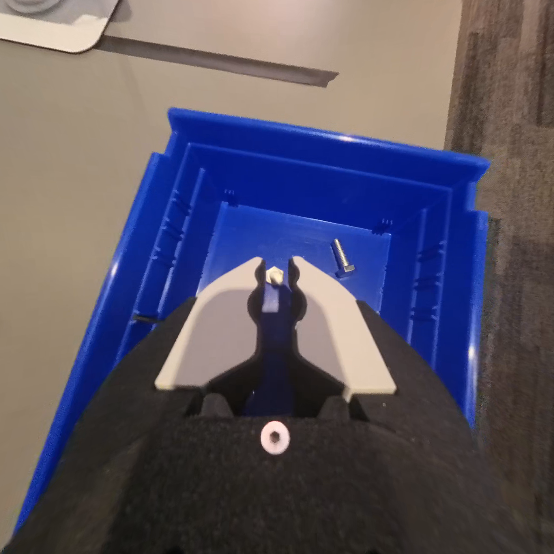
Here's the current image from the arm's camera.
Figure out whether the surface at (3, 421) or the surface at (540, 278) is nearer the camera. The surface at (3, 421) sits closer.
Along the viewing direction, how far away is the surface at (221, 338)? Approximately 7.7 cm.
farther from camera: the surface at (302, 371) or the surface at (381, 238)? The surface at (381, 238) is the farther one.
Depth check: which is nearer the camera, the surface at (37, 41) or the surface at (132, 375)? Should be the surface at (132, 375).
